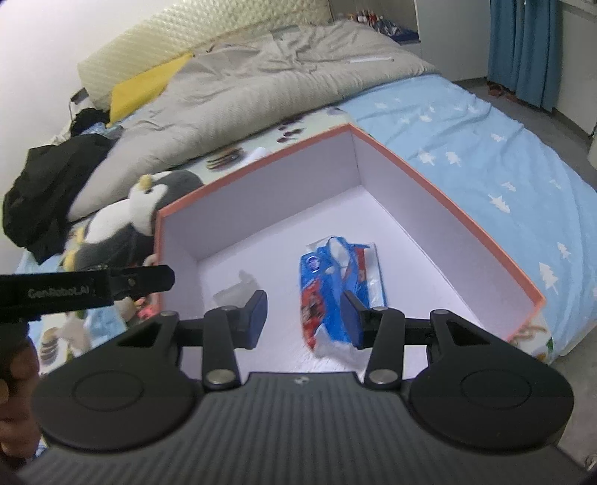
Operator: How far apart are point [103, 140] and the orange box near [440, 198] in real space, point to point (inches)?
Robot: around 47.2 in
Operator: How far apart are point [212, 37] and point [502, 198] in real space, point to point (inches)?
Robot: around 73.9 in
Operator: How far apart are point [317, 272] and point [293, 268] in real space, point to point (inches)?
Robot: around 2.1 in
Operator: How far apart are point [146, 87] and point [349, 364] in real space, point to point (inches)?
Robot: around 72.1 in
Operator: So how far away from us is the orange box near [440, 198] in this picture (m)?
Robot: around 0.249 m
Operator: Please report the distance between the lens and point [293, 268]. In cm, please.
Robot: around 38.2 cm
